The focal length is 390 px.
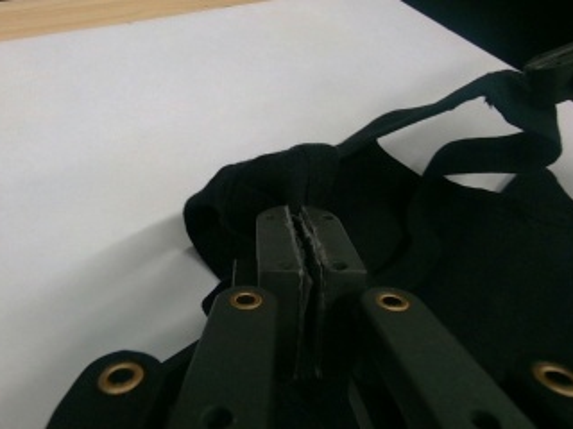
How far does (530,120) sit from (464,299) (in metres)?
0.108

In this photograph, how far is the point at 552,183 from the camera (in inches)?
12.94

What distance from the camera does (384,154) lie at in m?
0.292

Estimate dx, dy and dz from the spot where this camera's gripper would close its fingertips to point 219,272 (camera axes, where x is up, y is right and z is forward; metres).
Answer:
(-0.022, -0.035, 0.079)

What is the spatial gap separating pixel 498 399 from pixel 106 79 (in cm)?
28.4

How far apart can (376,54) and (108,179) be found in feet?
1.050

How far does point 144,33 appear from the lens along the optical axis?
1.027ft

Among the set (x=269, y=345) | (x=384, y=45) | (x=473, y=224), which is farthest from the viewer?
(x=384, y=45)

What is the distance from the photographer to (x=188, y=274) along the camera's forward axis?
18.7 centimetres

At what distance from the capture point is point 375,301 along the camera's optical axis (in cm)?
7.5

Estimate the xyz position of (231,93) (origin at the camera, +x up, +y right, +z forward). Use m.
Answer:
(0.092, -0.042, 0.294)

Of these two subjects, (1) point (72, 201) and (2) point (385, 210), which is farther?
(2) point (385, 210)

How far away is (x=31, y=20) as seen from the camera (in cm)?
31.4

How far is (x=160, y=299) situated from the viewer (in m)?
0.174

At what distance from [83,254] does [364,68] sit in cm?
31.4

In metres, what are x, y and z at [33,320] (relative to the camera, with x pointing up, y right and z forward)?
(-0.044, -0.104, 0.152)

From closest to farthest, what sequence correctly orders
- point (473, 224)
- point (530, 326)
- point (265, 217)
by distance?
point (265, 217) < point (530, 326) < point (473, 224)

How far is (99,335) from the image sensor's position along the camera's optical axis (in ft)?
0.513

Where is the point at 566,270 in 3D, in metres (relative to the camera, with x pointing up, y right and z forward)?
(-0.037, 0.181, 0.264)

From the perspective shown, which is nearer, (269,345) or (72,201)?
(269,345)

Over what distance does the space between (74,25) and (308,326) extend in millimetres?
363

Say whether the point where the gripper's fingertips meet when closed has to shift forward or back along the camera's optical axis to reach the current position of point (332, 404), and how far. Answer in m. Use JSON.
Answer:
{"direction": "forward", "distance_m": 0.049}

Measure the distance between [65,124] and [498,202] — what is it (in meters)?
0.293

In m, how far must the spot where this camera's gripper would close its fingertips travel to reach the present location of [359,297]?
0.037

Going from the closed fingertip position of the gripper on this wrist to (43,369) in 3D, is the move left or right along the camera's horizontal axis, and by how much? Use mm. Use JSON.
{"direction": "left", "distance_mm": 95}

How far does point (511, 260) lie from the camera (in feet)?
0.842
